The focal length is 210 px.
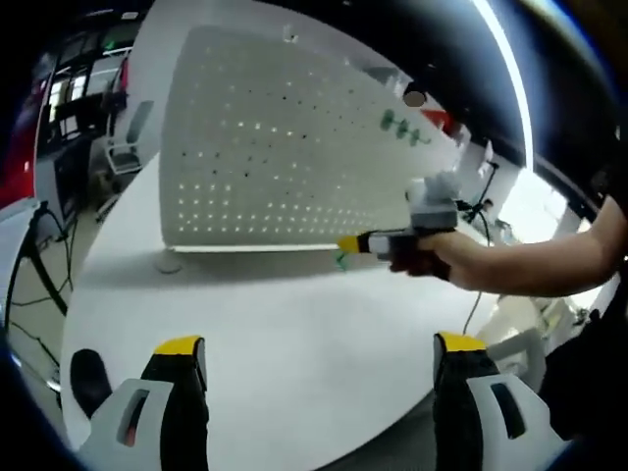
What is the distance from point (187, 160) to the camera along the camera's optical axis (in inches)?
9.61

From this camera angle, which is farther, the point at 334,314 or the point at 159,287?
the point at 334,314

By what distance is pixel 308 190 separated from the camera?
374 millimetres

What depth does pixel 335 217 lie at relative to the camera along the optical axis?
0.445 metres

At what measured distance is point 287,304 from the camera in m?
0.323

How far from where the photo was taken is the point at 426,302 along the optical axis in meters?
0.439

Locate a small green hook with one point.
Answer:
(341,259)

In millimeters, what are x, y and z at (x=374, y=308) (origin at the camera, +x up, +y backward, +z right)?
(-131, -375, 109)

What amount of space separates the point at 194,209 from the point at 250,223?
0.346 feet

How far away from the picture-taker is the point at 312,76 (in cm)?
24.2

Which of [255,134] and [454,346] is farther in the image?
[255,134]

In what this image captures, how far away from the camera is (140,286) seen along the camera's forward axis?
0.234 metres

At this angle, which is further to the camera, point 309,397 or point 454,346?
point 309,397

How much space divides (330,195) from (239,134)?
8.23 inches

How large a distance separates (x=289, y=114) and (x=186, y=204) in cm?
21.3

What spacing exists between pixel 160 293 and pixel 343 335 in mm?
295

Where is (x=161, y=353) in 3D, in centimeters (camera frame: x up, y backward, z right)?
(-5.3, -6.6, -7.3)

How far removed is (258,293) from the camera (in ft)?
1.052
